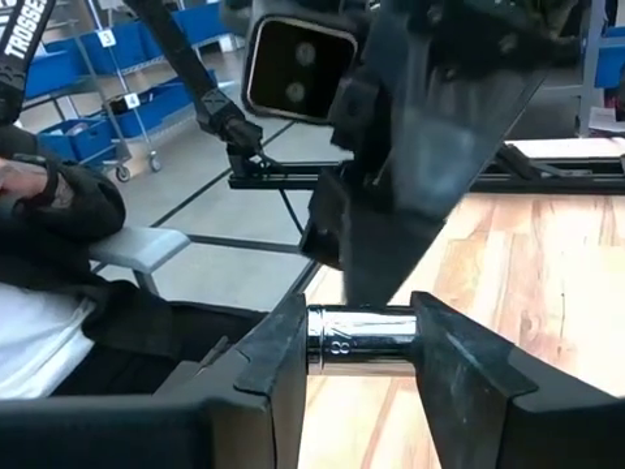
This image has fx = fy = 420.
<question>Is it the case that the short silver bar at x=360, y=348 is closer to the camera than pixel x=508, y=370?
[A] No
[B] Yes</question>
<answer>A</answer>
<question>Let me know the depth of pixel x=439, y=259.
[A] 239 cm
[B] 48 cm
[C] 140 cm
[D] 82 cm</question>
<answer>B</answer>
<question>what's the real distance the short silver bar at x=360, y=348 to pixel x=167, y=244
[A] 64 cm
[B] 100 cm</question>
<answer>A</answer>
